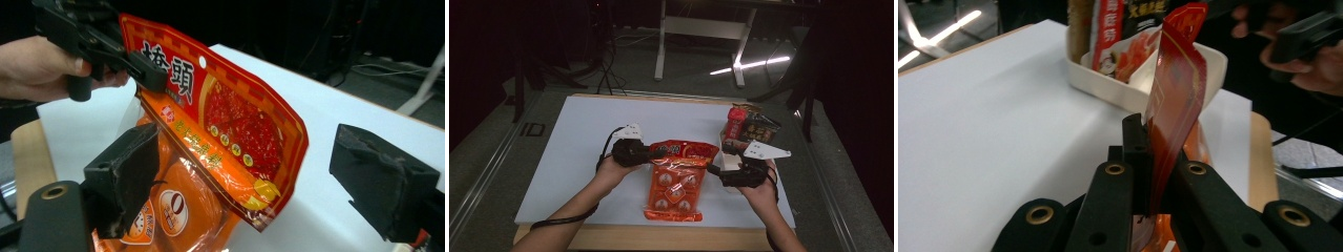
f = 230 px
(1) Which sits closer to the camera, point (201,71) or point (425,218), in this frame?
Solution: Point (425,218) sits closer.
(2) What's the distance from my viewpoint to the red packet near (231,121)?
Solution: Depth: 16.4 cm.
(3) How far does point (89,170) lie from the point of view of this shot?
Solution: That's 6.3 cm.
(4) what is distance of point (146,107) to the camera
Solution: About 21.5 cm.
(5) Quick check: how far is the red packet near (231,121) from point (265,221)?
Solution: About 7.2 cm, straight-line.
(6) Compute the norm of the vector from point (146,107) to point (201,71).
Solution: About 7.8 cm apart.
(7) is the camera less than 10 cm away from point (395,155)
Solution: yes
